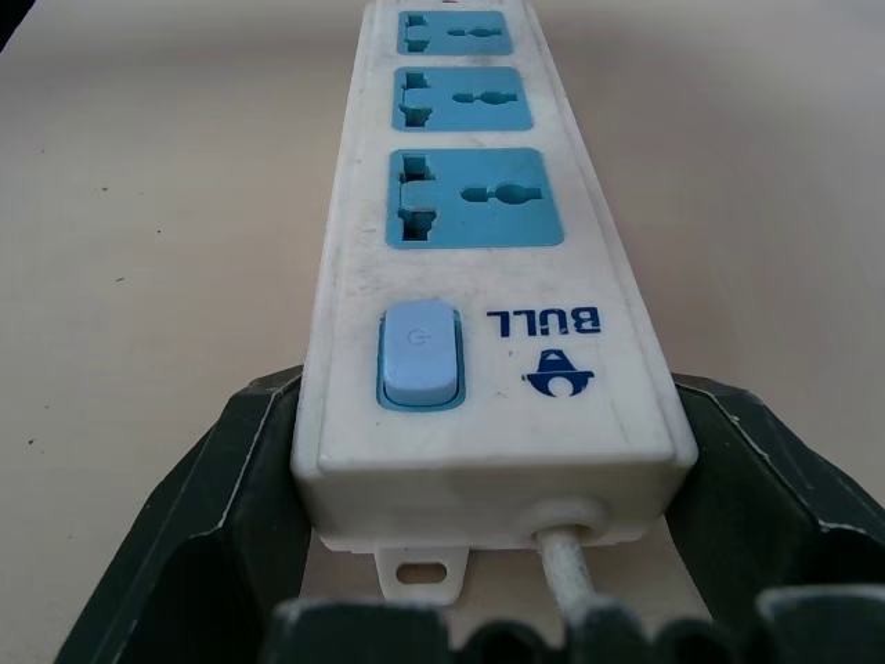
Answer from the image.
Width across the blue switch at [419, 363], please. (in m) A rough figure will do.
I'd estimate 0.01 m.

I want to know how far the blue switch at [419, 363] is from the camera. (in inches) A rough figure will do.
About 3 in from the camera.

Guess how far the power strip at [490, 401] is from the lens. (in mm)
Somewhere near 74 mm.

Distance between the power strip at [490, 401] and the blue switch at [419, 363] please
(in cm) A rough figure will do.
My estimate is 1 cm.

